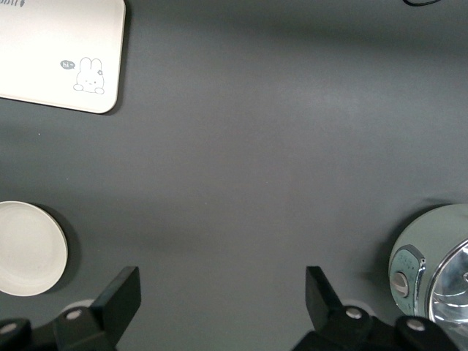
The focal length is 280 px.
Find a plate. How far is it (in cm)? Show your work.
Location: (33, 241)
Edges: (34, 205), (34, 295)
Size in pixels = 295 − 205 = 90 px
Physical size ≈ 19.1 cm
Distance from the camera = focal length × physical size ÷ size in pixels = 280 × 19.1 ÷ 90 = 59.4 cm
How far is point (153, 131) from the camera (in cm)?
53.9
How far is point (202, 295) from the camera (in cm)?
58.2
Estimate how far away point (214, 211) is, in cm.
55.5
